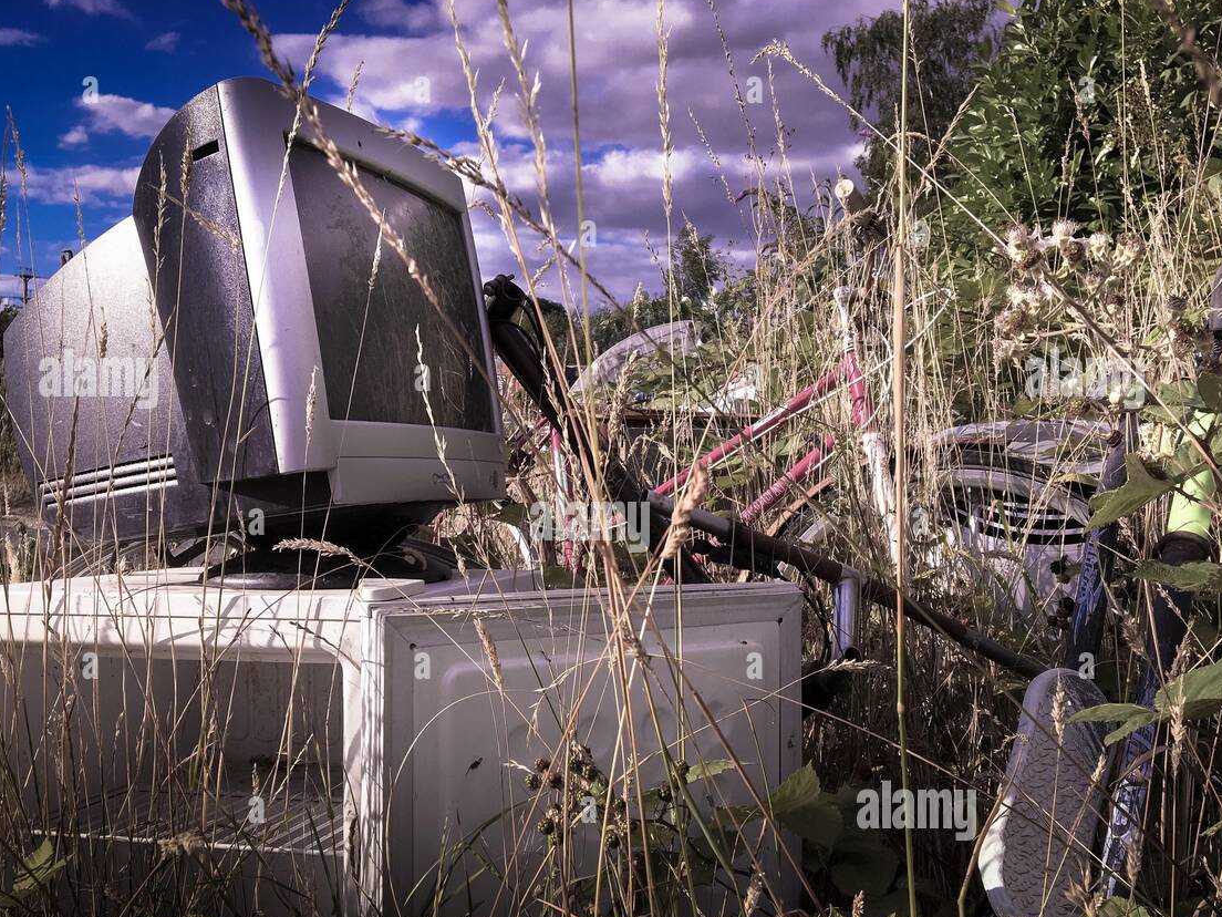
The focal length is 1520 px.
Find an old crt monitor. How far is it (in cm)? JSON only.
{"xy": [260, 339], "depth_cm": 134.9}
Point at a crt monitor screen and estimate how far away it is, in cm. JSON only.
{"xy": [390, 301], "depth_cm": 146.1}
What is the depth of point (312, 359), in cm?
135.9
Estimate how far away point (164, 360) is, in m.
1.437
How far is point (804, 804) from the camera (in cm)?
116.0
